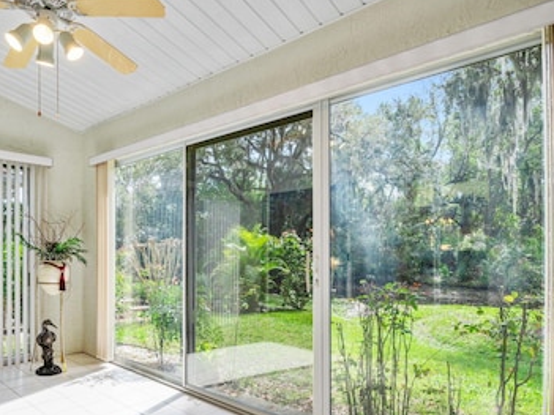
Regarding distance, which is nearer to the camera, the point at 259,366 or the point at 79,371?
the point at 259,366

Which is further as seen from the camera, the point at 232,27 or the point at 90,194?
the point at 90,194

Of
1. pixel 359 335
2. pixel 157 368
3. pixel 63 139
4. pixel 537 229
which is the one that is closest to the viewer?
pixel 537 229

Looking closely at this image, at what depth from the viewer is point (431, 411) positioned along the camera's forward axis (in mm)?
2369

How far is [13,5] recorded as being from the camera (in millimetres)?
1952

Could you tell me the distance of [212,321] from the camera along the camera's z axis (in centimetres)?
345

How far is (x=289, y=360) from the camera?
2969mm

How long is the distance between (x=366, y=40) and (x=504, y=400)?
206 cm

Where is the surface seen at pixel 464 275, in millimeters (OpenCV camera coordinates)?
(941, 364, 2299)

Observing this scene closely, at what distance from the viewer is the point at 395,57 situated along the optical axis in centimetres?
247

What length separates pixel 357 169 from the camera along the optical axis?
8.95ft

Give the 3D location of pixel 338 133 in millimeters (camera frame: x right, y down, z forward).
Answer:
(368, -467, 2838)

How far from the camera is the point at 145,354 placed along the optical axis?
3998mm

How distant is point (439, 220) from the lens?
239 centimetres

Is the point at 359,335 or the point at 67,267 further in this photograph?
the point at 67,267

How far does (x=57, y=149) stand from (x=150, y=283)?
6.51ft

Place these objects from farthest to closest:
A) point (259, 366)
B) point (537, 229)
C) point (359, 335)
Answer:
point (259, 366) > point (359, 335) > point (537, 229)

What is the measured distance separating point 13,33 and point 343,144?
2009 mm

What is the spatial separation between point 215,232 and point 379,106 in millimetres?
1609

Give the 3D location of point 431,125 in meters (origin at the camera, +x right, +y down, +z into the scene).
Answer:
(0.82, -0.43, 2.49)

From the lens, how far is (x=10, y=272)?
3.95 metres

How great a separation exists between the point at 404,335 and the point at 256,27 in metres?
2.12

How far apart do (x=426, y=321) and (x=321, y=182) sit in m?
1.05
